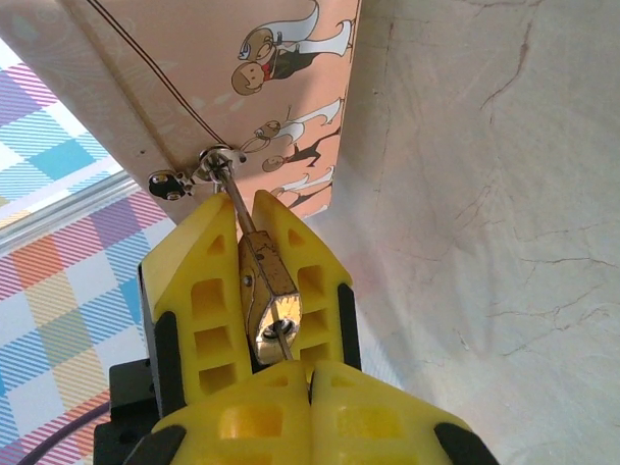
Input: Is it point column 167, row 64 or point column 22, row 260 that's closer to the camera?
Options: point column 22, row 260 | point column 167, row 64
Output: point column 167, row 64
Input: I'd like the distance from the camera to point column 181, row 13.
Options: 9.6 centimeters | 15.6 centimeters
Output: 9.6 centimeters
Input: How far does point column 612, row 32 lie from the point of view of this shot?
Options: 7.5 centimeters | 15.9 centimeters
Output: 7.5 centimeters
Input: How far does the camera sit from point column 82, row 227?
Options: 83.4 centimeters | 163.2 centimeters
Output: 83.4 centimeters
